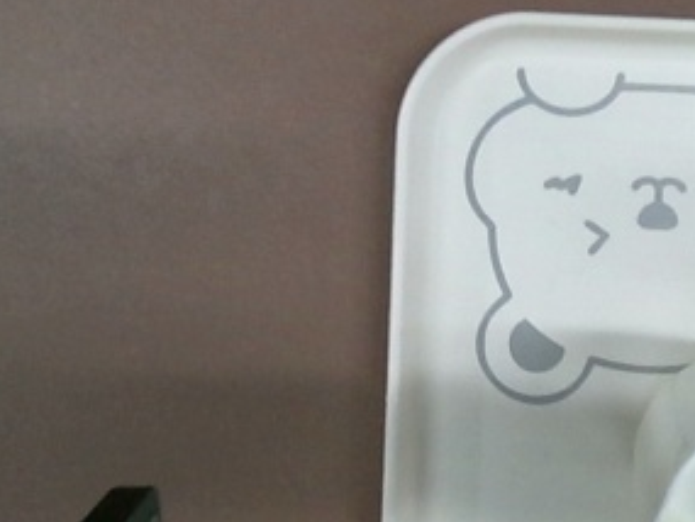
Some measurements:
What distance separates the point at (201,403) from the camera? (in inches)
10.8 in.
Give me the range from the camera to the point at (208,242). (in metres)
0.269 m.
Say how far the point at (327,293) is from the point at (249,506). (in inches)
2.5 in.
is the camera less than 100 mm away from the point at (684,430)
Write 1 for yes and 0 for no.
0
